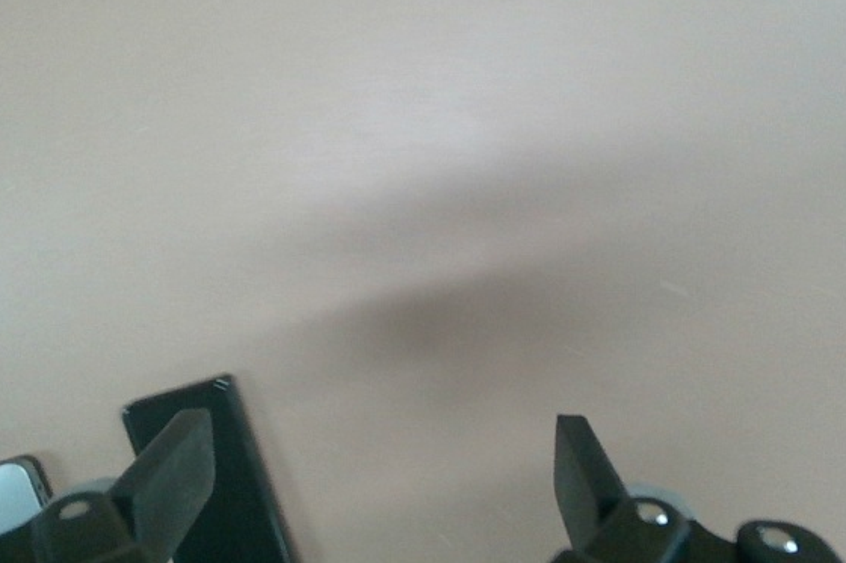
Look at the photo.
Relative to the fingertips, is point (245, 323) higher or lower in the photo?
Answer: higher
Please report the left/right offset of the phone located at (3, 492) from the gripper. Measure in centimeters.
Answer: left by 25.3
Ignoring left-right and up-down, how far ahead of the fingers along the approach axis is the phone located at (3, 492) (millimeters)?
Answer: 186
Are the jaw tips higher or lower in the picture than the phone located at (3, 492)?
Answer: higher
